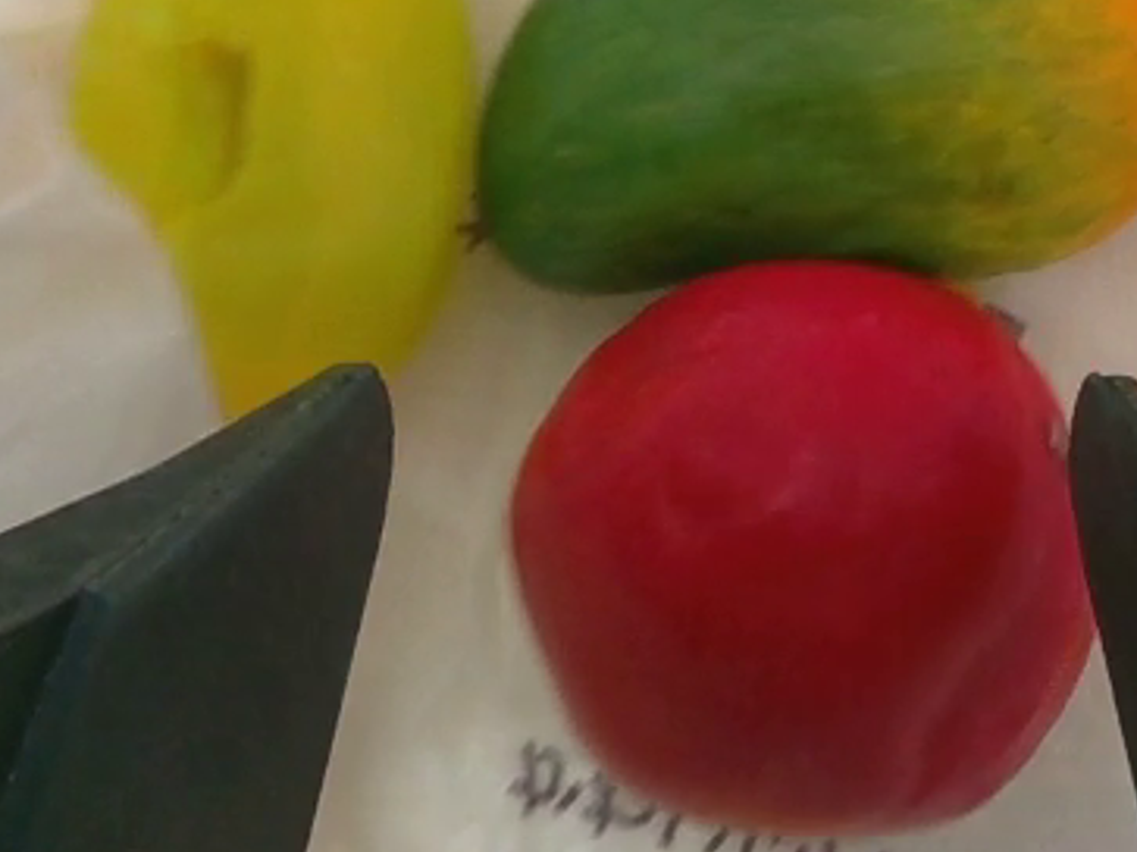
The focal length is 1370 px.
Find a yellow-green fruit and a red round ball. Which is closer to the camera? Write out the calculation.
Yellow-green fruit: pixel (280, 83), depth ≈ 18.3 cm
Red round ball: pixel (806, 546), depth ≈ 15.2 cm
Comparison: 15.2 < 18.3
Closer: red round ball
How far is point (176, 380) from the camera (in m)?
0.224
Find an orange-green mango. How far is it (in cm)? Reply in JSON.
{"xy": [887, 54], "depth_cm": 17.7}
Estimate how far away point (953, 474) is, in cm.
15.7
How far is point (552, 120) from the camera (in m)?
0.187
